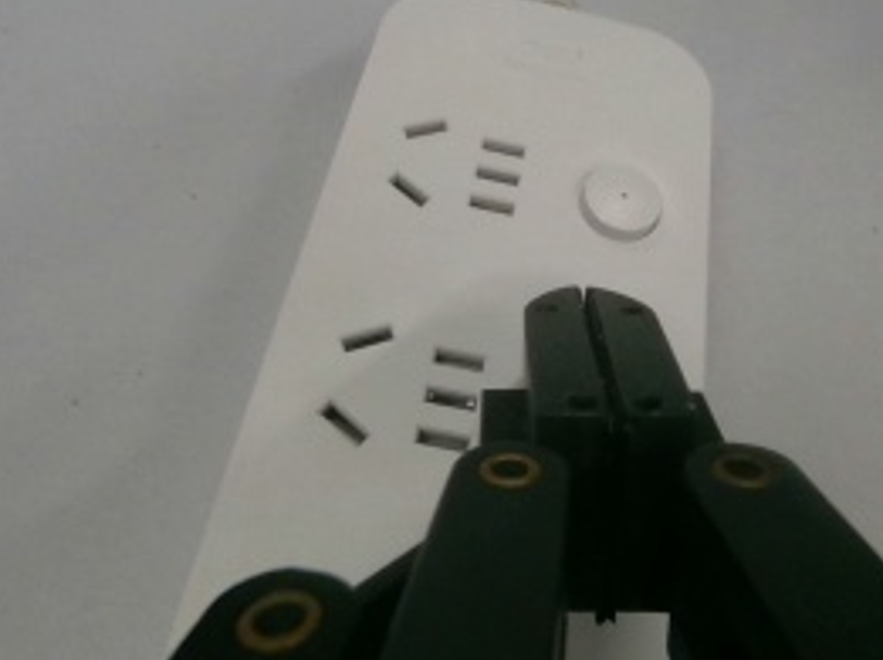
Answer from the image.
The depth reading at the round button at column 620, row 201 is 0.13 meters.
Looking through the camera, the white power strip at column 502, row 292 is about 0.12 meters away.
